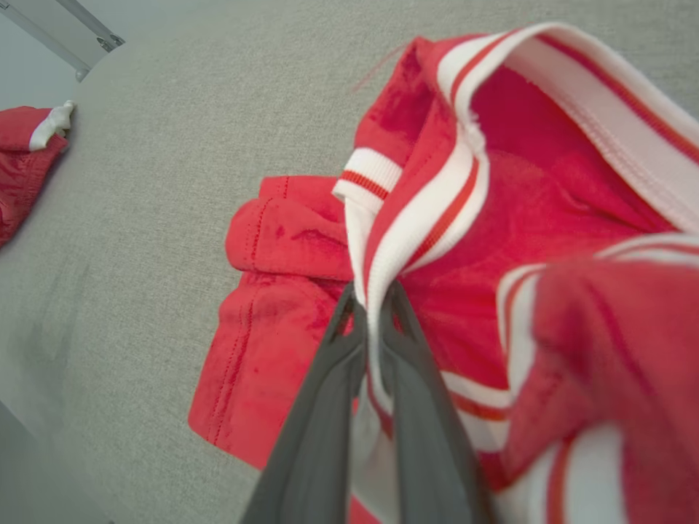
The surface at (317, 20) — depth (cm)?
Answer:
About 29.1 cm
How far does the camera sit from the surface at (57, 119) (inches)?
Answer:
About 16.6 in
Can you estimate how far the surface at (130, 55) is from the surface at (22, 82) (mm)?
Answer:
About 683 mm
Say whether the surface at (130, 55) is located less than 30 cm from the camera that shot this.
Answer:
No
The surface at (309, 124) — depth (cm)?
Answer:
About 24.0 cm
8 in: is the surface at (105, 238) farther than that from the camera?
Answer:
Yes
